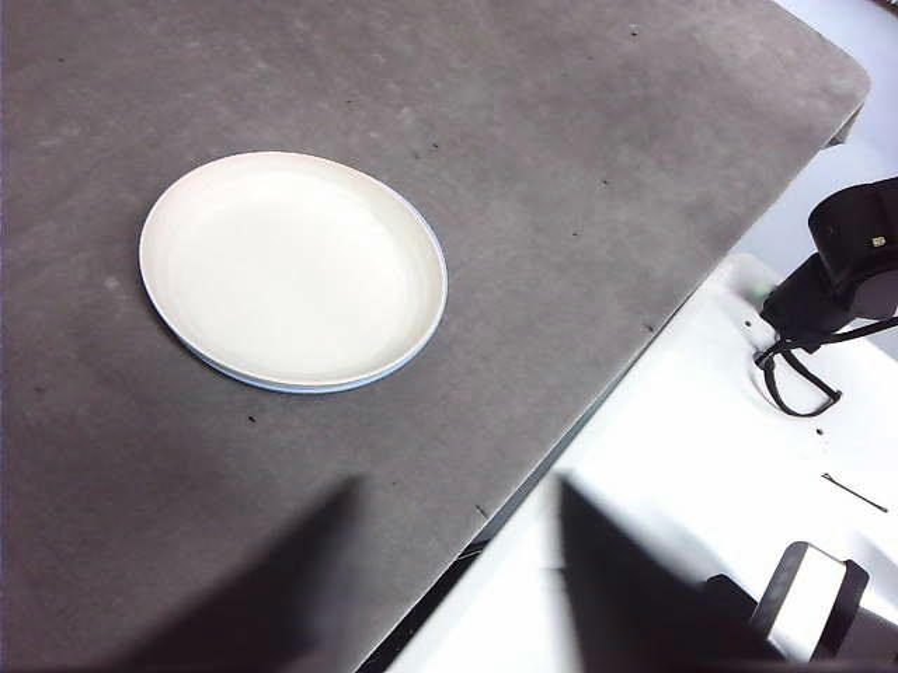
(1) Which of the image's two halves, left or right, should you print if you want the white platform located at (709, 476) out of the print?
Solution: Left.
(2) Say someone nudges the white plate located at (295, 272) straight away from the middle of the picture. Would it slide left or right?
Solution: Left.
